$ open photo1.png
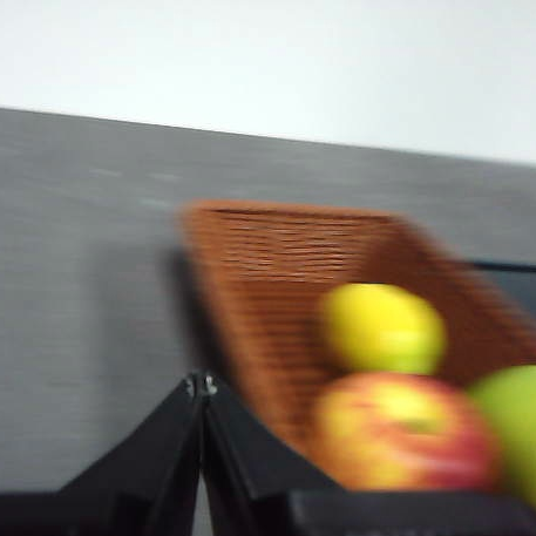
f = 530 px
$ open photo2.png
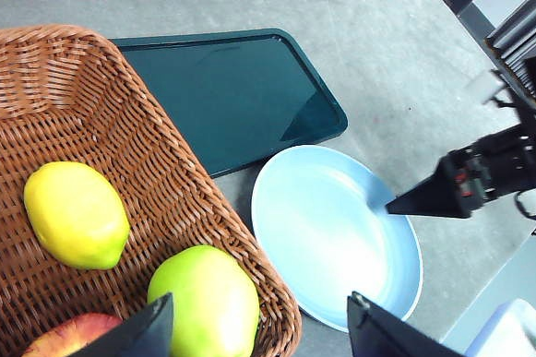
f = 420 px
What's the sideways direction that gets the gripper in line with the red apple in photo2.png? Left.
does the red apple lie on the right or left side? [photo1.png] Right.
